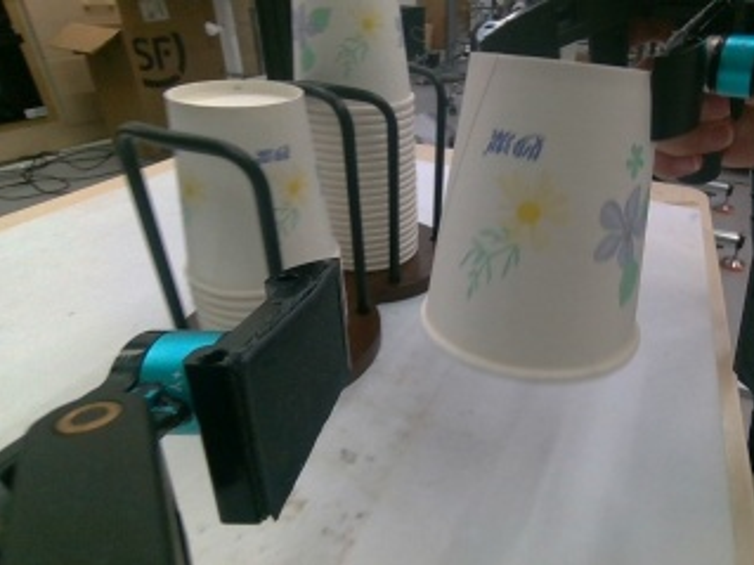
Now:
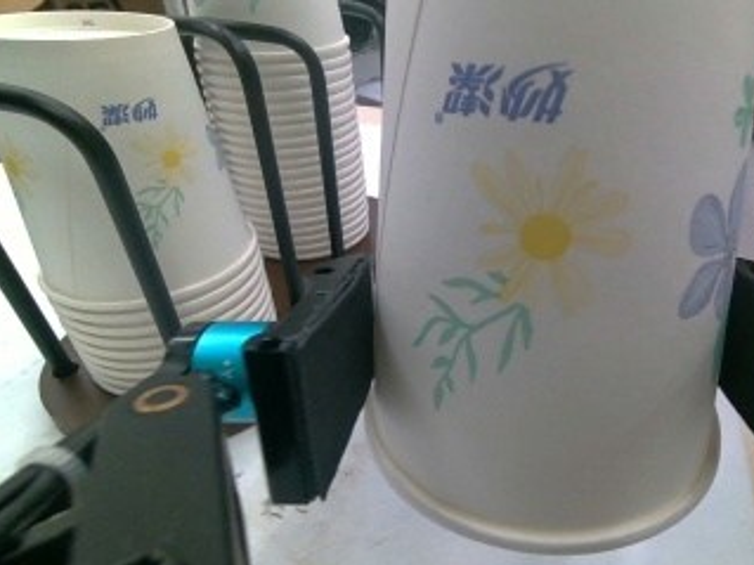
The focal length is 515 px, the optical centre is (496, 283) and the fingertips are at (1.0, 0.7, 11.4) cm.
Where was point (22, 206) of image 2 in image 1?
[187, 219]
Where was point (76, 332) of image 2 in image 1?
[206, 312]
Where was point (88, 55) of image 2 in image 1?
[252, 116]
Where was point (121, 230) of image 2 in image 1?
[263, 237]
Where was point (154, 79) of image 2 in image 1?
[290, 131]
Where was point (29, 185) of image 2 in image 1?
[199, 204]
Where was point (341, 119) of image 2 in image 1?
[404, 158]
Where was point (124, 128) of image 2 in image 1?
[268, 166]
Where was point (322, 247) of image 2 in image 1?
[384, 261]
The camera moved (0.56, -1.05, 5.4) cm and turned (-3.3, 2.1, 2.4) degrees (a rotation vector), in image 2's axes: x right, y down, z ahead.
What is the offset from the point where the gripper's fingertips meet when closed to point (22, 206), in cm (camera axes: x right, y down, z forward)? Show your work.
Match in image 1: (187, 219)
Lens distortion: small
Without the rotation = (187, 219) rotated by (3.3, -2.1, -2.4) degrees = (155, 201)
Shift in x = 155 − 22 = 133 px
Pixels from centre = 155 − 496 = -341 px
Depth = (focal length × move right − pixels from centre × move ahead) / shift = (515 × 0.56 − (-341) × 5.4) / 133 = (288.4 − (-1841.4)) / 133 = 2129.8 / 133 = 16.0 cm
Right of the camera ≈ -14.9 cm
Down from the camera ≈ -2.4 cm
Offset = (right, down, depth) − fingertips = (-14.9, -2.4, 16.0) − (1.0, 0.7, 11.4) = (-15.9, -3.1, 4.6) cm
Would the fingertips close on that exact spot? no
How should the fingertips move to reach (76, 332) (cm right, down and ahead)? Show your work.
Match in image 1: (206, 312)
Lens distortion: small
Without the rotation = (206, 312) rotated by (3.3, -2.1, -2.4) degrees = (182, 295)
Shift in x = 182 − 76 = 106 px
Pixels from centre = 182 − 496 = -314 px
Depth = (focal length × move right − pixels from centre × move ahead) / shift = (515 × 0.56 − (-314) × 5.4) / 106 = (288.4 − (-1695.6)) / 106 = 1984 / 106 = 18.7 cm
Right of the camera ≈ -15.4 cm
Down from the camera ≈ 1.8 cm
Offset = (right, down, depth) − fingertips = (-15.4, 1.8, 18.7) − (1.0, 0.7, 11.4) = (-16.4, 1.1, 7.3) cm
Would the fingertips close on that exact spot? no
